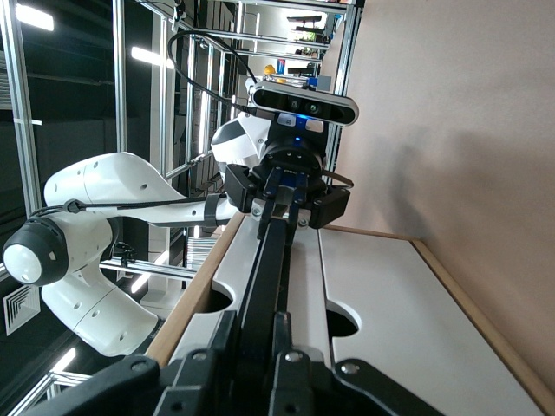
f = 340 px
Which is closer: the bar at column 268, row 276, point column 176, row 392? point column 176, row 392
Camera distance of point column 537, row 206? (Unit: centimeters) 20.3
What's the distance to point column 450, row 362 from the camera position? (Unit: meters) 0.186
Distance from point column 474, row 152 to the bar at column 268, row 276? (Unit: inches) 8.4
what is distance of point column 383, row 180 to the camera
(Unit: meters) 0.553
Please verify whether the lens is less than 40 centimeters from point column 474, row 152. Yes.
